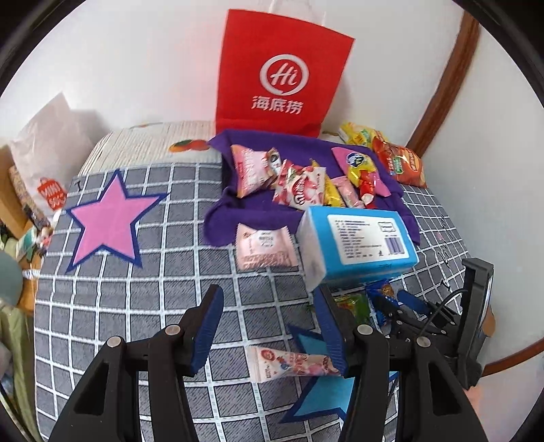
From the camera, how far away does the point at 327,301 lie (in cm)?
9.7

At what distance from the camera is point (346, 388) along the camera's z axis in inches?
6.83

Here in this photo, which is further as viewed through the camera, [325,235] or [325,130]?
[325,130]

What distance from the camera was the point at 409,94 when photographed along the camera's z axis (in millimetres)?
433

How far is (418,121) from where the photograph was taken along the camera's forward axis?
526mm

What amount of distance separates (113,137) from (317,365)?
1.845 feet

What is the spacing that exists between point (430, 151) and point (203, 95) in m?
0.765

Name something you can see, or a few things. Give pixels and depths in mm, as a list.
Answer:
- purple cloth (238, 211): 242 mm
- red paper bag (282, 71): 278 mm
- pink snack packet (292, 364): 163 mm

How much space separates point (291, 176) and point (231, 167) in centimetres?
9.2

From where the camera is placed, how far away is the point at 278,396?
160 millimetres

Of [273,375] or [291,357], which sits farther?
[291,357]

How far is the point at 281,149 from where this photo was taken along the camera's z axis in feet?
1.232

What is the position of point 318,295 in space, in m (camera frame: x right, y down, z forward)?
(0.027, 0.032, 0.108)

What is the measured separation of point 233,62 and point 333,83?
19.0 cm

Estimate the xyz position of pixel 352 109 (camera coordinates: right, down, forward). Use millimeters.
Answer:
(241, -361, 483)

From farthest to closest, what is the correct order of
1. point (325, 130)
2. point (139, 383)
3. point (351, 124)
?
point (325, 130) → point (351, 124) → point (139, 383)

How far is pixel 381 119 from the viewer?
1.693 ft

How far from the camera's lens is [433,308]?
20.3 cm
